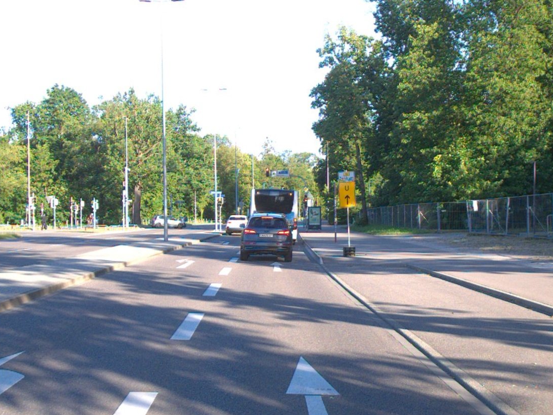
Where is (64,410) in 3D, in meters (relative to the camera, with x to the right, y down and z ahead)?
(-1.71, 1.55, 6.53)

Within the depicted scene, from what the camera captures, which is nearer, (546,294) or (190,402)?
(190,402)

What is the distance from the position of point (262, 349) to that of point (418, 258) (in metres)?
18.5

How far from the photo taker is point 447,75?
2449 inches

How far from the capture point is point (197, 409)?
672 cm

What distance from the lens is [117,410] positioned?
662 cm

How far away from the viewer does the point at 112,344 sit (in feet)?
32.5

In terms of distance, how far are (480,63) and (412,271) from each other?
37.4 metres

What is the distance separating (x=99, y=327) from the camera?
453 inches

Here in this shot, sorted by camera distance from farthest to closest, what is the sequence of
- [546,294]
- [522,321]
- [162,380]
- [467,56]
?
[467,56], [546,294], [522,321], [162,380]

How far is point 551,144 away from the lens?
61.0 m

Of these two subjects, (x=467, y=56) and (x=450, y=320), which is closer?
(x=450, y=320)

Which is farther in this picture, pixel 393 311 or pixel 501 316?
pixel 393 311

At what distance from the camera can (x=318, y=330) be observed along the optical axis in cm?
1157

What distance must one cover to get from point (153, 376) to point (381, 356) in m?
2.88

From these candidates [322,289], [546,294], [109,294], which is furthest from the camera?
[322,289]

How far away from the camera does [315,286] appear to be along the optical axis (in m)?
19.3

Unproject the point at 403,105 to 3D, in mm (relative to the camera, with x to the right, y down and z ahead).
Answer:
(11141, -8507, 71342)

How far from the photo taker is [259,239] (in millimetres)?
28411

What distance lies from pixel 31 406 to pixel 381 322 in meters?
6.92

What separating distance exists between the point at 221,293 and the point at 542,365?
9574 millimetres

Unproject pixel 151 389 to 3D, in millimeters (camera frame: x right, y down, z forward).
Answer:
(-1157, 1599, 7483)

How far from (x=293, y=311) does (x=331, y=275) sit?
373 inches
